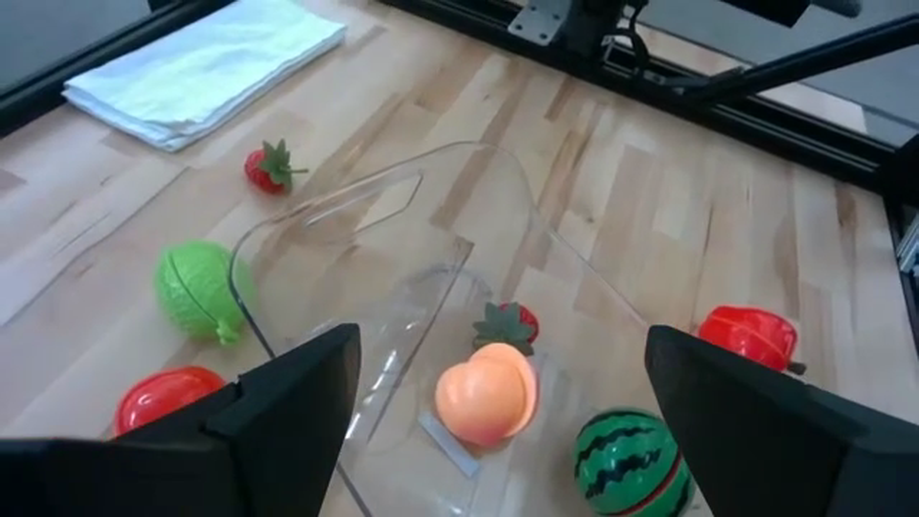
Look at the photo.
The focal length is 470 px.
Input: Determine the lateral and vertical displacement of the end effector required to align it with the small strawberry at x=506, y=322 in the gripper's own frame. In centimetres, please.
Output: right 1.6, down 8.1
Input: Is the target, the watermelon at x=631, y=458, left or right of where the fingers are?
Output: right
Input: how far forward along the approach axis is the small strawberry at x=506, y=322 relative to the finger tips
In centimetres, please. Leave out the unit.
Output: 16.9
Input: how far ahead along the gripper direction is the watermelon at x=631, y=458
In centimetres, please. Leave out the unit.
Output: 8.7
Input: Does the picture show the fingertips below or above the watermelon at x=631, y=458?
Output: above
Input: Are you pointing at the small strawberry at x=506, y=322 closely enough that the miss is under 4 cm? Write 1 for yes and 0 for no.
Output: 0
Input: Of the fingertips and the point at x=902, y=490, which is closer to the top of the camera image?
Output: the fingertips
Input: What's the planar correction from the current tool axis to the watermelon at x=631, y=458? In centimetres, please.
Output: right 7.3, down 11.5
